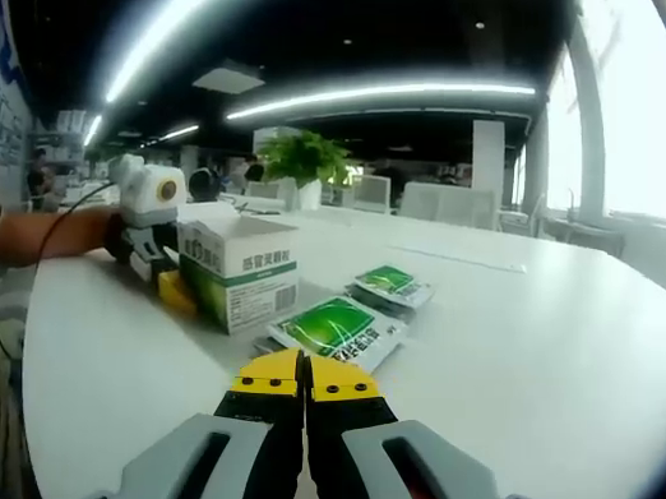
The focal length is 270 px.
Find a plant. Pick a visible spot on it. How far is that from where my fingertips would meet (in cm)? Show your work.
Where the fingertips would meet: pixel (337, 332), depth ~ 12.8 cm
Plant: pixel (308, 157), depth ~ 93.6 cm
Ahead = object depth - fingertip depth = 93.6 - 12.8 = 80.8 cm
Right of the fingertips ~ -3.5 cm
Down from the fingertips ~ -28.3 cm
Distance = sqrt(ahead**2 + right**2 + down**2) = sqrt(80.8**2 + (-3.5)**2 + (-28.3)**2) = 85.7 cm
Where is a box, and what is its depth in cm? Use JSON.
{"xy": [237, 259], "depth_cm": 18.0}
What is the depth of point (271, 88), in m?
3.95
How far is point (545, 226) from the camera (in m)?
1.76
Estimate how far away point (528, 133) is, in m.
3.45
